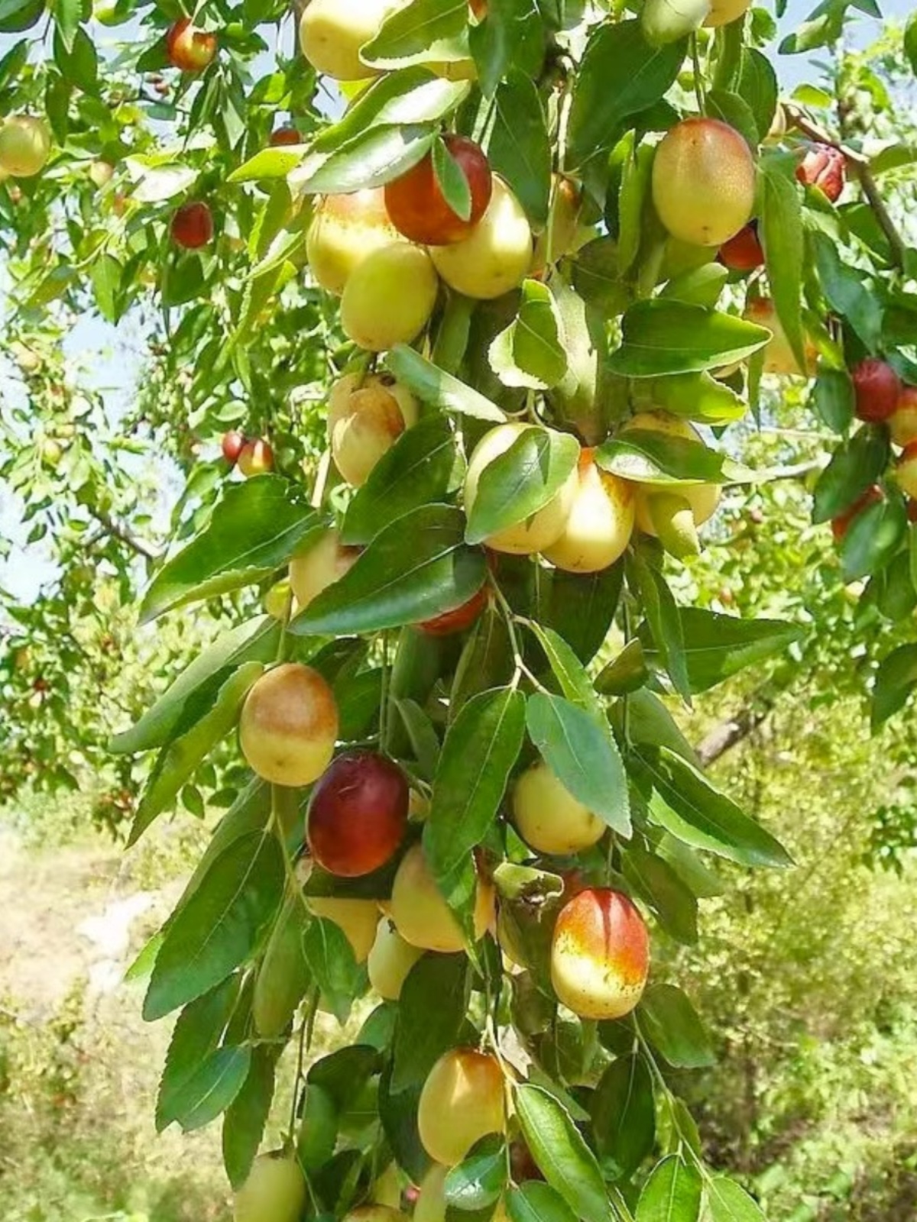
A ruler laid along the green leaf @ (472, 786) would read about 57 mm.
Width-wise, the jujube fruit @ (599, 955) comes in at 27 mm.
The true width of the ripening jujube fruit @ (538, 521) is 31 mm.
